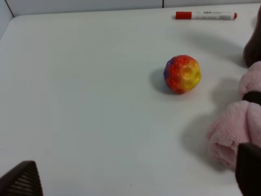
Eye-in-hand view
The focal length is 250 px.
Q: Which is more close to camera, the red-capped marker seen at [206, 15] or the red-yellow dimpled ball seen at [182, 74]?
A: red-yellow dimpled ball
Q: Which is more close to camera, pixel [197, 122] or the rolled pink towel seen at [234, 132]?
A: rolled pink towel seen at [234, 132]
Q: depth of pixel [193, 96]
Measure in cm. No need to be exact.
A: 46
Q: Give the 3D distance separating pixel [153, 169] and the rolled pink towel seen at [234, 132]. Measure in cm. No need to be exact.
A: 13
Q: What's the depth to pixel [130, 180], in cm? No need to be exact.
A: 36
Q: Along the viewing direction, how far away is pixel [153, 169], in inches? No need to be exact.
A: 15
